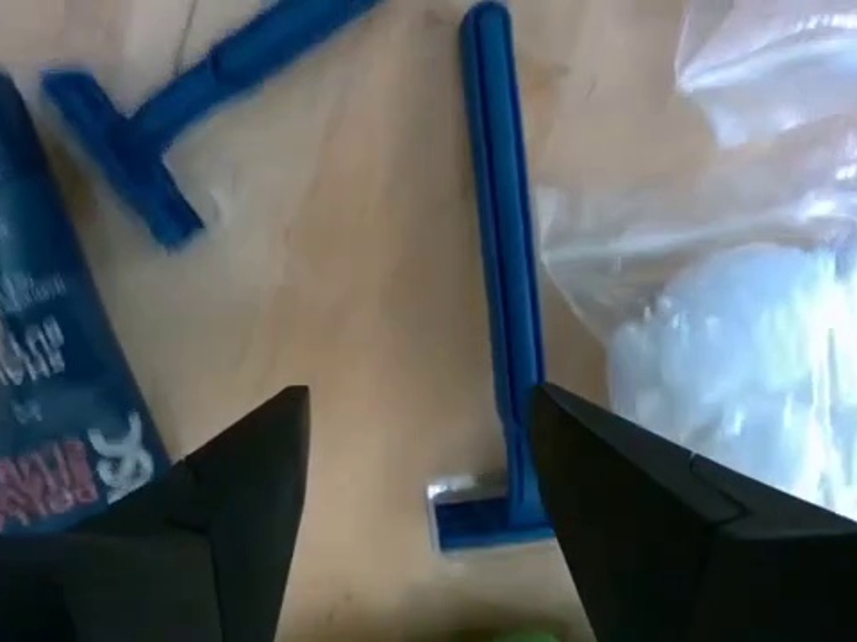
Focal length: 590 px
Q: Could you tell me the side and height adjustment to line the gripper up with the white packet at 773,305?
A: right 0.07m / up 0.02m
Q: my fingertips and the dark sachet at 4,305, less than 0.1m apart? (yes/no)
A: yes
